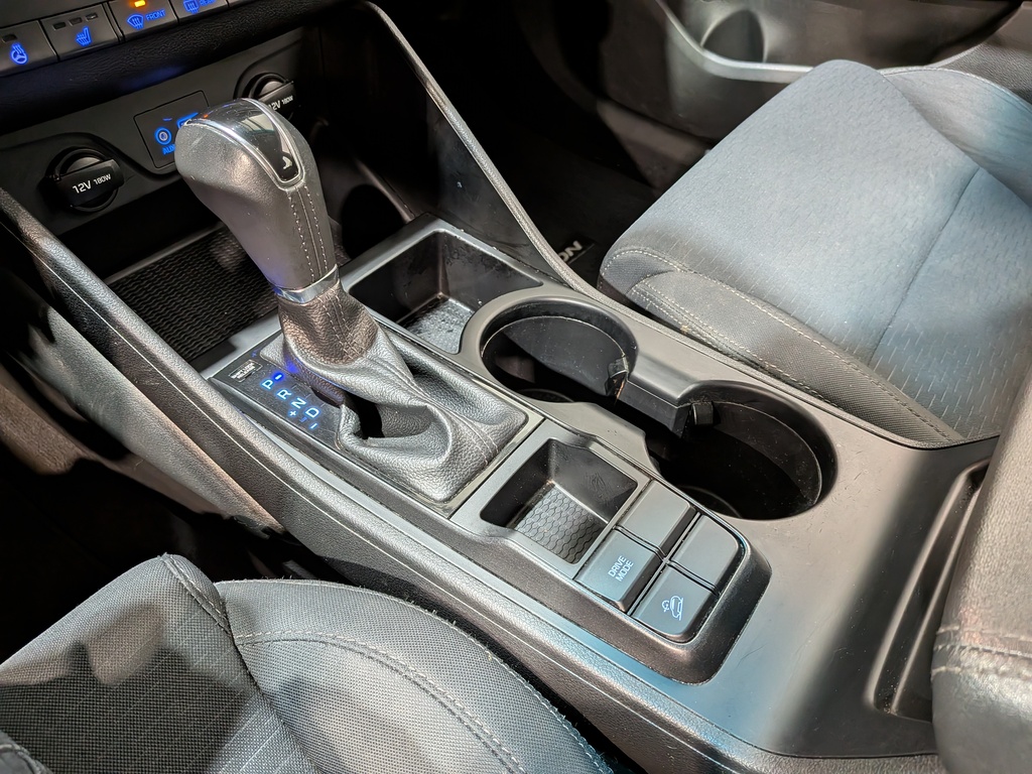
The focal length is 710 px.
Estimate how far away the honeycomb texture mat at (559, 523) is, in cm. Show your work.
Edges: (529, 501), (589, 546)
True size ≈ 3.8 cm
Apparent size = √((589 − 529)² + (546 − 501)²) = 75 px
Depth = focal length × true size ÷ apparent size = 710 × 3.8 ÷ 75 = 36.0 cm
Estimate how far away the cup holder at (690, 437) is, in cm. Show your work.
Edges: (509, 313), (818, 499)
True size ≈ 21.4 cm
Apparent size = √((818 − 509)² + (499 − 313)²) = 361 px
Depth = focal length × true size ÷ apparent size = 710 × 21.4 ÷ 361 = 42.1 cm
